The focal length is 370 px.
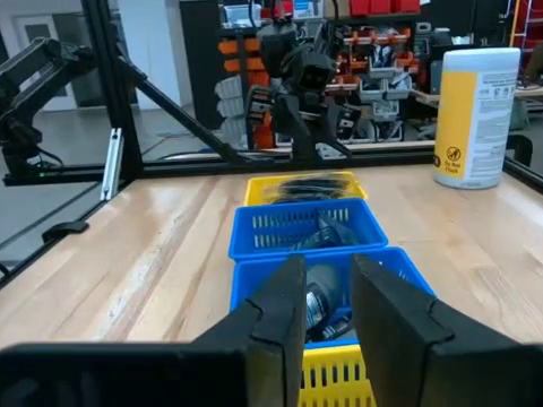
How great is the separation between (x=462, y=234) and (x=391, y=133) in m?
1.98

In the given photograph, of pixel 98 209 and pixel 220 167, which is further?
pixel 220 167

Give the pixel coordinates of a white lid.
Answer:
(482,60)

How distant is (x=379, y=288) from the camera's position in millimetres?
78

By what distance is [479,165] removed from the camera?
562 millimetres

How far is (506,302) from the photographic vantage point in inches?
12.85

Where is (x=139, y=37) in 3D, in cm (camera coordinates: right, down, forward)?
(-159.5, -201.5, 451.2)

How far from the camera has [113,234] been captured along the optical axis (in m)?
0.54

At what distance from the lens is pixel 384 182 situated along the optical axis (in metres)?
0.65

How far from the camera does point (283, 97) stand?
520 millimetres

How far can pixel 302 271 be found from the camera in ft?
0.30

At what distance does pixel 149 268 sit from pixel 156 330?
11.7cm

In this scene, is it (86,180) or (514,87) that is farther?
(86,180)

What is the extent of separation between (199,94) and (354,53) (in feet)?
7.69

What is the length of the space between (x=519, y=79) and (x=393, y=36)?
41.02 inches

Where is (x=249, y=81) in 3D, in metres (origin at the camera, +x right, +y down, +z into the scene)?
(-0.156, -0.878, 2.653)

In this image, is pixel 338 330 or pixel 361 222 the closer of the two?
pixel 338 330

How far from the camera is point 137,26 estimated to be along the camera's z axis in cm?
447.0
